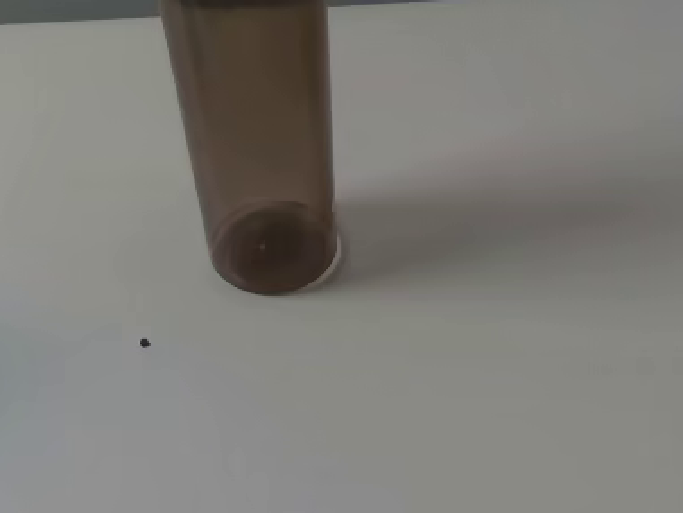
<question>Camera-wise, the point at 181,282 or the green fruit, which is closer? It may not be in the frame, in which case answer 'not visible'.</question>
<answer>not visible</answer>
